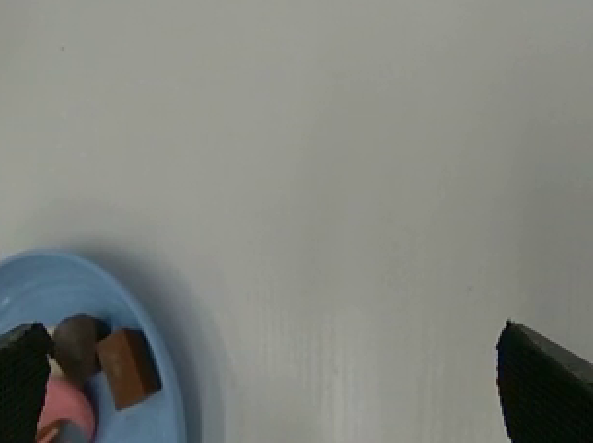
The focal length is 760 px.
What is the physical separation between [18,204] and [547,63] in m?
0.313

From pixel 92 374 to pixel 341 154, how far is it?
0.555ft

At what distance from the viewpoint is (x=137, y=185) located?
1.336 ft

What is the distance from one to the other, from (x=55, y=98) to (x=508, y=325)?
0.368m

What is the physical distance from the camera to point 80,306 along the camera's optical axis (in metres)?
0.404

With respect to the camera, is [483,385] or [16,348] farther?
[483,385]

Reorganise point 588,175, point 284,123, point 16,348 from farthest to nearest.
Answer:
point 284,123, point 588,175, point 16,348

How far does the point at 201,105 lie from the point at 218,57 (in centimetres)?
2.6

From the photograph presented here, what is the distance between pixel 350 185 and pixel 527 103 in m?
0.083

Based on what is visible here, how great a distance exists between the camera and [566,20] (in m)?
0.300

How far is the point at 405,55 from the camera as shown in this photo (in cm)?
33.4

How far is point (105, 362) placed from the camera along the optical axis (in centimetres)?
37.5

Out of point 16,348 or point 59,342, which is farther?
point 59,342

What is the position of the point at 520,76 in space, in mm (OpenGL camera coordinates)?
(89, 58, -306)

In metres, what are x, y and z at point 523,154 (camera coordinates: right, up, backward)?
(0.089, 0.026, -0.301)

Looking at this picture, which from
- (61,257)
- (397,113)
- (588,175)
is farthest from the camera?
(61,257)

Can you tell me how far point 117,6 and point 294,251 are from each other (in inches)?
7.53

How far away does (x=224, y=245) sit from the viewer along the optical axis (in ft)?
1.216

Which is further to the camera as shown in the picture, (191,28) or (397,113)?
(191,28)

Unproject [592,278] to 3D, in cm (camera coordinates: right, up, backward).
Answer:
(10.9, -2.1, -28.1)

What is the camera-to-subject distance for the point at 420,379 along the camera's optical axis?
0.309 metres

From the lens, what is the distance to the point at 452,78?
1.054ft

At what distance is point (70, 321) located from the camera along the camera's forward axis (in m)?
0.386
